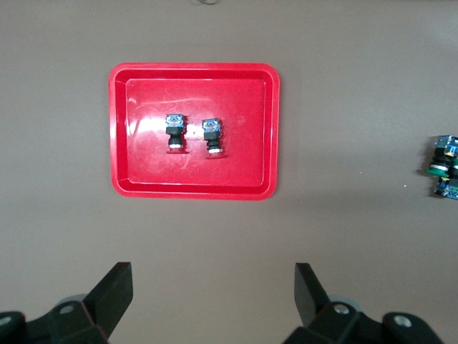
(1) The red tray at (243, 143): lateral and vertical shift needed to align the TCP in cm?
Solution: Translate 3.5 cm to the right and 9.0 cm up.
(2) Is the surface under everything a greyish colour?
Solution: Yes, it's grey.
(3) Along the approach direction, how far must the gripper still advance to reach the red tray at (243, 143) in cm?
Solution: The red tray at (243, 143) is 41.5 cm ahead.
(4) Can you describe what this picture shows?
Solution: A shiny red tray holding two small dark, blue and white objects sits on a plain grey surface, with similar small objects at the right edge and black gripper parts at the bottom.
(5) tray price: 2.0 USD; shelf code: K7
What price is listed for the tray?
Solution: 2.0 USD
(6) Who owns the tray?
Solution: I can't tell from the photo who owns it.
